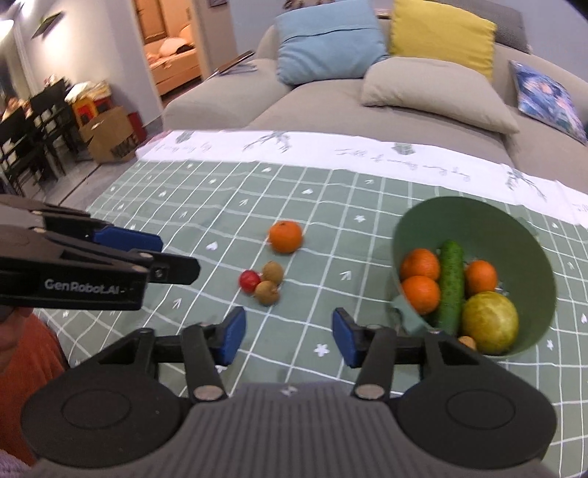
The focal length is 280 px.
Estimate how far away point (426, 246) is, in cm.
31.1
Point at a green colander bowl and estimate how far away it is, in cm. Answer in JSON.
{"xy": [488, 234], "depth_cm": 27.8}
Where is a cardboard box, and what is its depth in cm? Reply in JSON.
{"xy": [109, 136], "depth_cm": 152.4}
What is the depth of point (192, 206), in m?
0.459
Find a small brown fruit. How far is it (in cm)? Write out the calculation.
Position in the image: (266, 292)
Opposite edges: (259, 283), (274, 303)
Apparent size = sqrt((274 - 259)^2 + (303 - 283)^2) = 25 px
Actual size: about 2.7 cm
Distance = focal length * actual size / apparent size = 280 * 2.7 / 25 = 30.2 cm
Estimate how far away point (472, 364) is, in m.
0.062
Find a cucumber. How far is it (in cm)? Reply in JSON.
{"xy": [452, 279], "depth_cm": 25.8}
